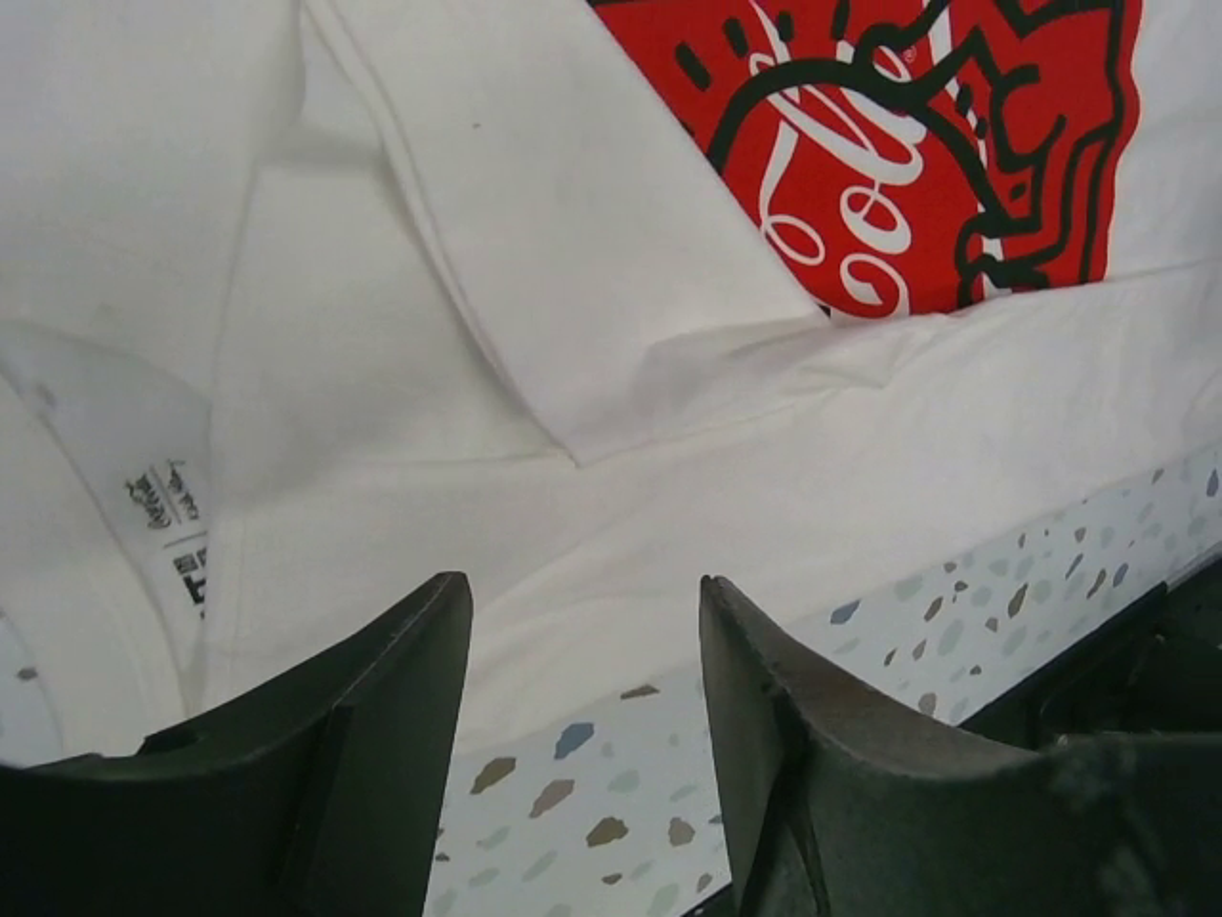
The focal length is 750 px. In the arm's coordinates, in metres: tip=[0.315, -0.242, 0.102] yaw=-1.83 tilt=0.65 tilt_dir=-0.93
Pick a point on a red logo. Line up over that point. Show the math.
Red logo: pixel (919, 148)
Spot straight below the gripper: (463, 452)
Error right in the image ≈ 0.170 m
Error up in the image ≈ 0.092 m
Image right, in the arm's axes = (cos(yaw), sin(yaw)) = (cos(-1.83), sin(-1.83)) = (-0.256, -0.967)
Image up, in the arm's axes = (-sin(yaw), cos(yaw)) = (0.967, -0.256)
Move = error right · image right + error up · image up = 0.170 · (-0.256, -0.967) + 0.092 · (0.967, -0.256) = (0.045, -0.188) m
Target = tip + move = (0.315, -0.242) + (0.045, -0.188) = (0.360, -0.430) m
Distance to move = √(0.045² + (-0.188)²) = 0.193 m
Already lined up (within 0.02 m)? 0.193 ≥ 0.02, so no
